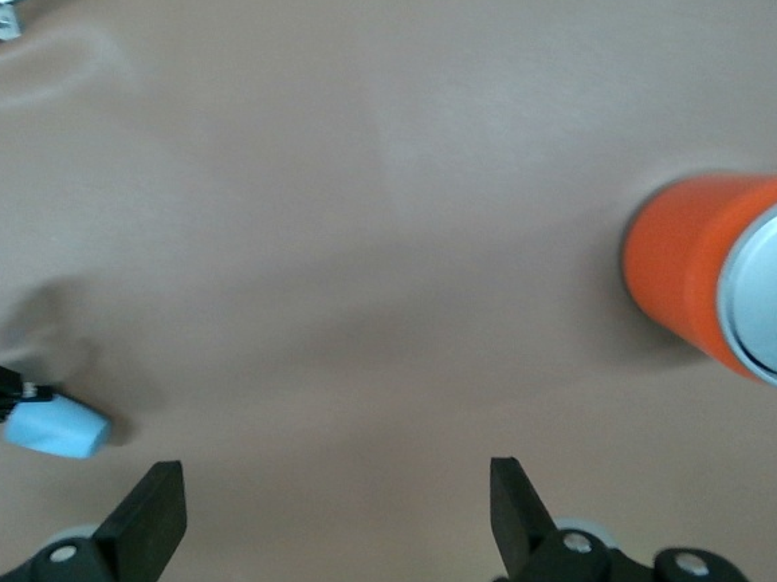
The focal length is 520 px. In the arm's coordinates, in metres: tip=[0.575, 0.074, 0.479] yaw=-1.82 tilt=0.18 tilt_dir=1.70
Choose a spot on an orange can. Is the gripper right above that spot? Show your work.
Orange can: at (710, 251)
Spot straight below the gripper: (426, 254)
Gap right in the image ~ 0.248 m
Gap up in the image ~ 0.029 m
Image right, in the arm's axes = (cos(yaw), sin(yaw)) = (cos(-1.82), sin(-1.82)) = (-0.247, -0.969)
Image up, in the arm's axes = (-sin(yaw), cos(yaw)) = (0.969, -0.247)
Move = gap right * image right + gap up * image up = 0.248 * (-0.247, -0.969) + 0.029 * (0.969, -0.247) = (-0.033, -0.247) m
Goal = tip + move = (0.575, 0.074) + (-0.033, -0.247) = (0.542, -0.173) m
Distance to move = sqrt((-0.033)**2 + (-0.247)**2) = 0.249 m
Lined up (within 0.02 m)? 0.249 >= 0.02, so no
